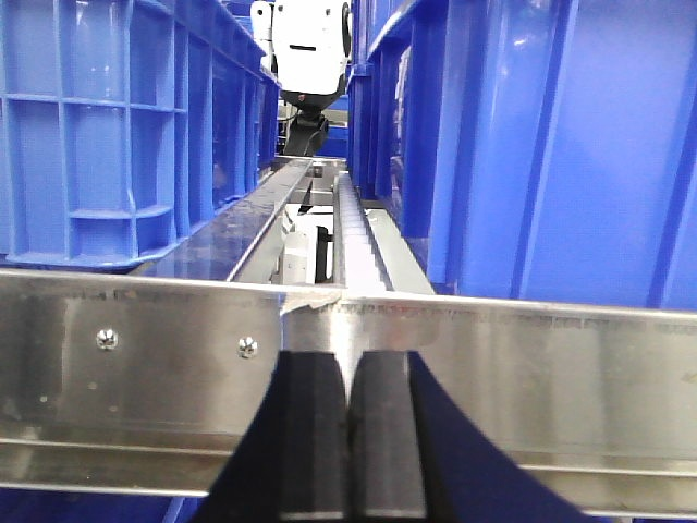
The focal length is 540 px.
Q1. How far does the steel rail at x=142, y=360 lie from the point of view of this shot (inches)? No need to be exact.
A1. 9 inches.

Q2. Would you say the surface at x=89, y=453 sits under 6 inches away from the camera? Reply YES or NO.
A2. NO.

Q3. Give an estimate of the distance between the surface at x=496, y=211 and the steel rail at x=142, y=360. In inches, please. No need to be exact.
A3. 6 inches.

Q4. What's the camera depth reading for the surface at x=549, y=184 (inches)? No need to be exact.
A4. 9 inches.

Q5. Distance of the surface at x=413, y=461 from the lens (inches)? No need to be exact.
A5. 3 inches.

